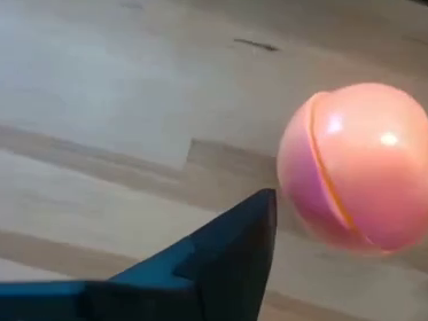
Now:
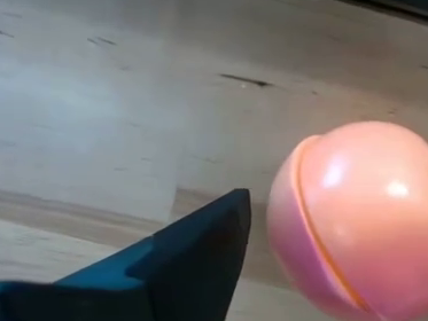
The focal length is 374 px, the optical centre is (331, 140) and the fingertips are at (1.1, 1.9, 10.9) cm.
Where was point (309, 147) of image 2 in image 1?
[320, 100]
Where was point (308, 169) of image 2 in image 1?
[320, 118]
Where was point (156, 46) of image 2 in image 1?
[180, 12]
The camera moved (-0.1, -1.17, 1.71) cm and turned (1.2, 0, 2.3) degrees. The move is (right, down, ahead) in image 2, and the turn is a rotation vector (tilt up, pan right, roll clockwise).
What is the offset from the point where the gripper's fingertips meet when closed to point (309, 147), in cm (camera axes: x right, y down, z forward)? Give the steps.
Match in image 1: (320, 100)
Lens distortion: small
Corrected for the turn = (320, 100) rotated by (-1.2, 0, -2.3) degrees = (319, 108)
Shift in y = 108 - 147 = -39 px
Pixels from centre = 108 - 140 = -32 px
Depth = (focal length × move down - pixels from centre × move ahead) / shift = (374 × (-1.17) - (-32) × 1.71) / (-39) = (-437.58 - (-54.72)) / (-39) = -382.86 / (-39) = 9.8 cm
Right of the camera = (x - centre x) × depth / focal length = (309 - 331) × 9.8 / 374 = -0.6 cm
Down from the camera = (y - centre y) × depth / focal length = (147 - 140) × 9.8 / 374 = 0.2 cm
Offset = (right, down, depth) - fingertips = (-0.6, 0.2, 9.8) - (1.1, 1.9, 10.9) = (-1.7, -1.7, -1.1) cm
Between the fingers? no
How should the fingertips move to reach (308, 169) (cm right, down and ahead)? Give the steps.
Match in image 1: (320, 118)
Lens distortion: small
Corrected for the turn = (320, 118) rotated by (-1.2, 0, -2.3) degrees = (319, 126)
Shift in y = 126 - 169 = -43 px
Pixels from centre = 126 - 140 = -14 px
Depth = (focal length × move down - pixels from centre × move ahead) / shift = (374 × (-1.17) - (-14) × 1.71) / (-43) = (-437.58 - (-23.94)) / (-43) = -413.64 / (-43) = 9.6 cm
Right of the camera = (x - centre x) × depth / focal length = (308 - 331) × 9.6 / 374 = -0.6 cm
Down from the camera = (y - centre y) × depth / focal length = (169 - 140) × 9.6 / 374 = 0.7 cm
Offset = (right, down, depth) - fingertips = (-0.6, 0.7, 9.6) - (1.1, 1.9, 10.9) = (-1.7, -1.2, -1.3) cm
Between the fingers? maybe
